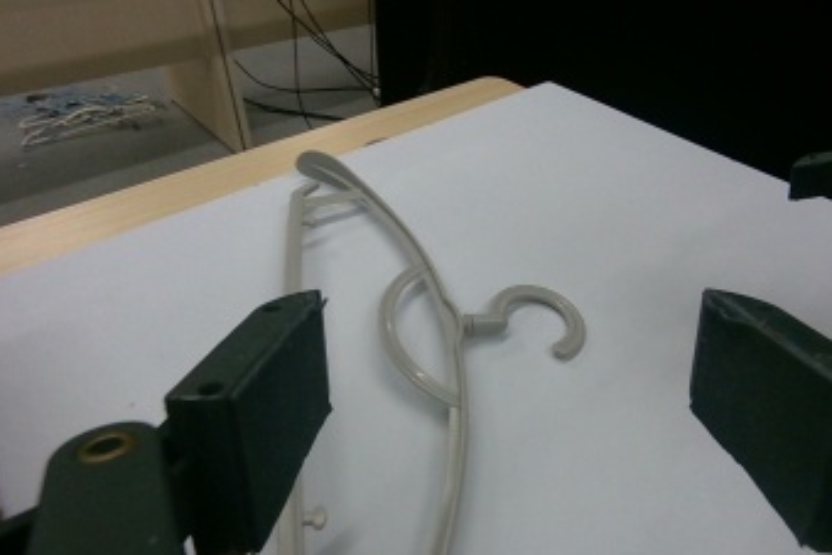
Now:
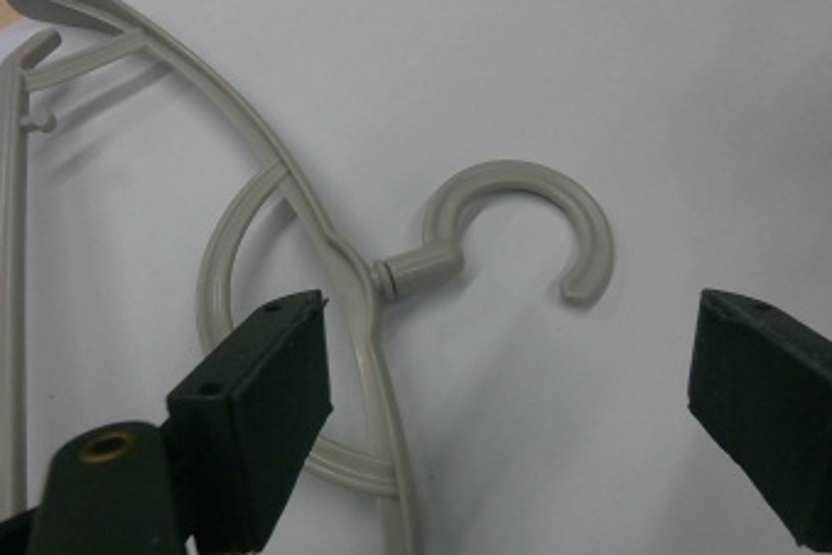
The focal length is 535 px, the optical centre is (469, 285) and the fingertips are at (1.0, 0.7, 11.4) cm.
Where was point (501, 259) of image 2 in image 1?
[526, 331]
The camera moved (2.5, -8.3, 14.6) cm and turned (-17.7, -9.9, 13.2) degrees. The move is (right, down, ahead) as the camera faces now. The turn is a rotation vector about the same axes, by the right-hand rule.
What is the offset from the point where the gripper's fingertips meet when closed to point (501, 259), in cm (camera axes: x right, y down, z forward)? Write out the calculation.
Same point in image 1: (526, 331)
Lens distortion: small
With the camera's turn undone = (526, 331) rotated by (17.7, 9.9, -13.2) degrees = (615, 137)
Disparity in y = 137 − 259 = -122 px
Pixels from centre = 137 − 285 = -148 px
Depth = (focal length × move down − pixels from centre × move ahead) ÷ disparity = (535 × (-8.3) − (-148) × 14.6) ÷ (-122) = (-4440.5 − (-2160.8)) ÷ (-122) = -2279.7 ÷ (-122) = 18.7 cm
Right of the camera = (x − centre x) × depth ÷ focal length = (501 − 469) × 18.7 ÷ 535 = 1.1 cm
Down from the camera = (y − centre y) × depth ÷ focal length = (259 − 285) × 18.7 ÷ 535 = -0.9 cm
From the fingertips = (right, down, depth) − fingertips = (1.1, -0.9, 18.7) − (1.0, 0.7, 11.4) = (0.1, -1.6, 7.3) cm
Would closing now pinch that exact spot? no
